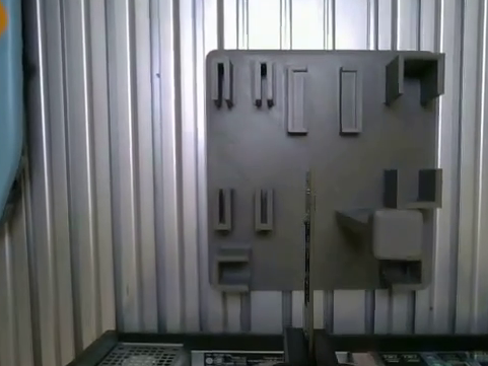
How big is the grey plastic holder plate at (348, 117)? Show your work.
True size ≈ 21.4 cm
Edge pixels: (324, 52), (324, 288)
Apparent size = 288 - 52 = 236 px
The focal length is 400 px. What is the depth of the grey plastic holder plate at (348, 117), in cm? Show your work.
Distance from the camera = focal length * true size / apparent size = 400 * 21.4 / 236 = 36.3 cm
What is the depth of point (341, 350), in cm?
36.3
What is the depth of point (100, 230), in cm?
36.8
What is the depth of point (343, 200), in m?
0.36
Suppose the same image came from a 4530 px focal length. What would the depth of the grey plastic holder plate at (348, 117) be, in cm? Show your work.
Distance from the camera = focal length * true size / apparent size = 4530 * 21.4 / 236 = 410.8 cm
